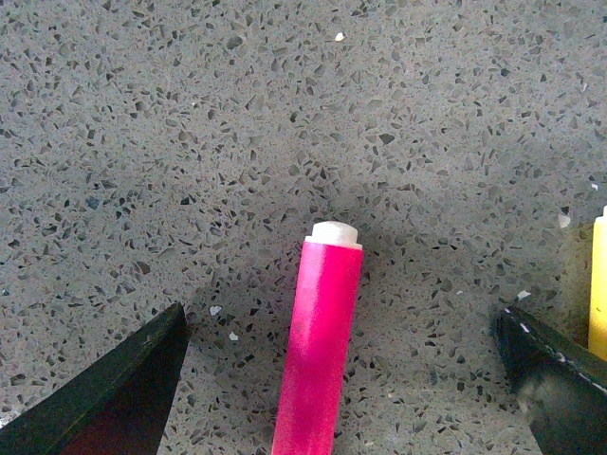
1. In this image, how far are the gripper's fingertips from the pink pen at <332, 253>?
0.8 in
